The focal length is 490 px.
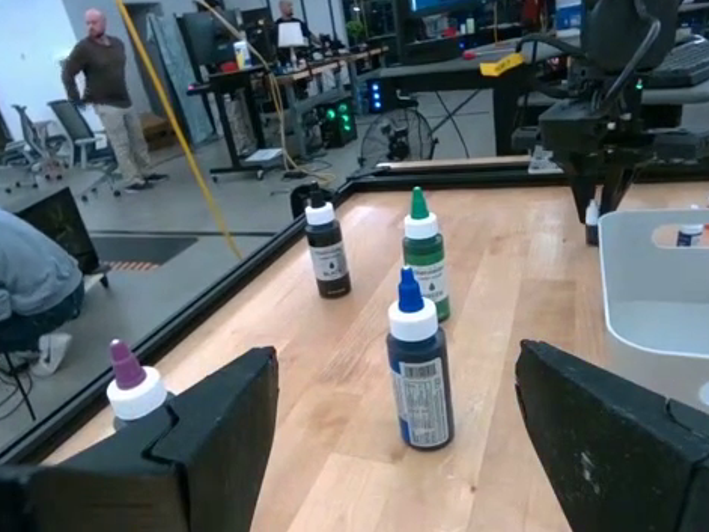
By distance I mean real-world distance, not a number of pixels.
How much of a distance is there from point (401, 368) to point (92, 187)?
5.076 meters

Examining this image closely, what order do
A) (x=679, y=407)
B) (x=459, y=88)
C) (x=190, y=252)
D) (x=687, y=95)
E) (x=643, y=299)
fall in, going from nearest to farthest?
(x=679, y=407) → (x=643, y=299) → (x=687, y=95) → (x=459, y=88) → (x=190, y=252)

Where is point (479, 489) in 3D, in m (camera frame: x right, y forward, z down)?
(0.070, 0.274, 0.126)

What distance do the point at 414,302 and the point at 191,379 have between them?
0.236 metres

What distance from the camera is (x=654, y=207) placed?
0.577 meters

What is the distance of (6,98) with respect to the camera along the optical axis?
4300 millimetres

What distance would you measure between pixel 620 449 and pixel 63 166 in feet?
17.277

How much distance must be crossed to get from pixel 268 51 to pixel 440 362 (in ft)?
12.909

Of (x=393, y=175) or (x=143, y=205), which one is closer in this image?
(x=393, y=175)

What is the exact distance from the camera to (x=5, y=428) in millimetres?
1761

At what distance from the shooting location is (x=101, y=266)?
303.4 centimetres

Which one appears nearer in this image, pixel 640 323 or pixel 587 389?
pixel 587 389

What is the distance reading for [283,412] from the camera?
36.0 centimetres

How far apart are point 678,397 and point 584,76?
288 mm

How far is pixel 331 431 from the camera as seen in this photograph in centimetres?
33.3

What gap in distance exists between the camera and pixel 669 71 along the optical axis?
2.727ft

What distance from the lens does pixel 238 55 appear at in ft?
11.852

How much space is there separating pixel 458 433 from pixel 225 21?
3895 mm

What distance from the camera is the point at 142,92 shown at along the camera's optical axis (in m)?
4.792

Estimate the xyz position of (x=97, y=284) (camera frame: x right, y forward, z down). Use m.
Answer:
(-1.477, 2.763, 0.104)

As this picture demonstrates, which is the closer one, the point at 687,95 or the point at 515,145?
the point at 515,145

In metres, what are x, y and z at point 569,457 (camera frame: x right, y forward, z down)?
(0.038, 0.085, 0.033)

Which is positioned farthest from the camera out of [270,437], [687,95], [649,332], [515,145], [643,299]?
[687,95]
